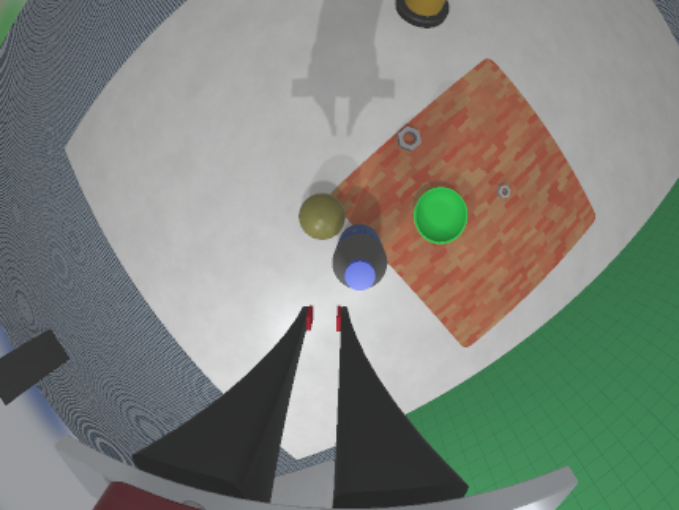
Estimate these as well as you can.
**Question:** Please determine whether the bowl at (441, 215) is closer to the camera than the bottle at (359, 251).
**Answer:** No

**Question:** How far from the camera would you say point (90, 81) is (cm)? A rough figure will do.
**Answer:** Approx. 121 cm

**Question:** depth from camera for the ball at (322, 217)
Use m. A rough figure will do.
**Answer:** Approx. 0.38 m

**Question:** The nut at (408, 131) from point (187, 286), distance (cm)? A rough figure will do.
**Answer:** Approx. 46 cm

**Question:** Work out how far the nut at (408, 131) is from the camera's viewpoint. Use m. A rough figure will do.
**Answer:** Approx. 0.40 m

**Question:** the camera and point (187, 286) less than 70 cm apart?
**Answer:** Yes

